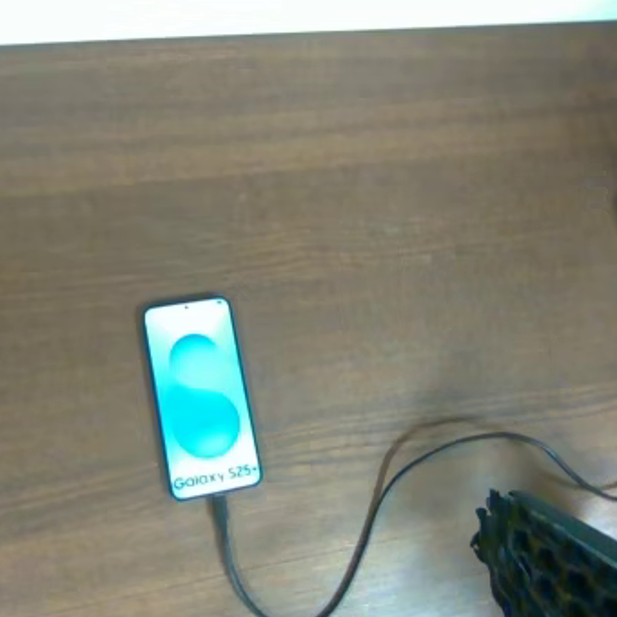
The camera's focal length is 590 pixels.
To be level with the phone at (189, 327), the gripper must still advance 37 cm.
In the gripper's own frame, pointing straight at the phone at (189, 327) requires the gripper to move down.
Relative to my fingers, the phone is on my left.
